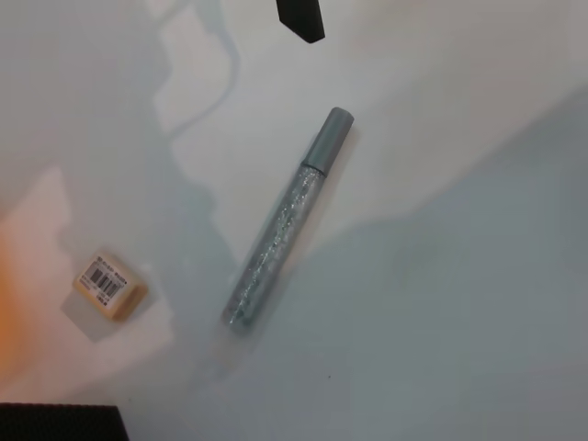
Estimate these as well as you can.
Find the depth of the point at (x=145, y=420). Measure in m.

0.264 meters.

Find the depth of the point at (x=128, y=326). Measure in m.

0.283 meters.

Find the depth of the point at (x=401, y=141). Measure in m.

0.268 meters.

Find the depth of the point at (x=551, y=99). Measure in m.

0.251 meters.

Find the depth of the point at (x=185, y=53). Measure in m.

0.330 meters.

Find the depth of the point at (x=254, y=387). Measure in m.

0.252 meters.

